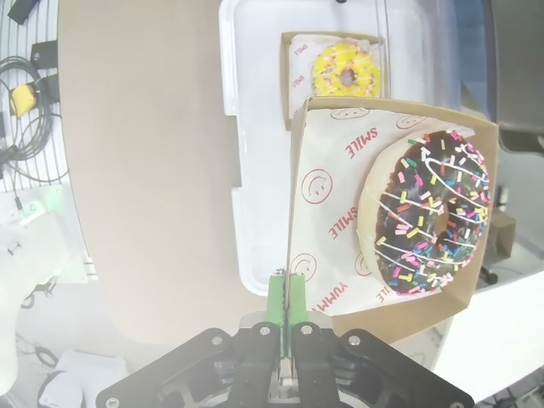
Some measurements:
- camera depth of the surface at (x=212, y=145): 42 centimeters.
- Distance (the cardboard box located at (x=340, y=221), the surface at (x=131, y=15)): 40 centimeters.
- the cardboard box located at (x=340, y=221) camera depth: 19 centimeters.
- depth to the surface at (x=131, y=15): 34 centimeters.
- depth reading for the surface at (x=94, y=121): 38 centimeters.
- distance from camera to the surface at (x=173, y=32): 35 centimeters.
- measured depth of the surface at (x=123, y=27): 34 centimeters.
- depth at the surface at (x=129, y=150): 40 centimeters.
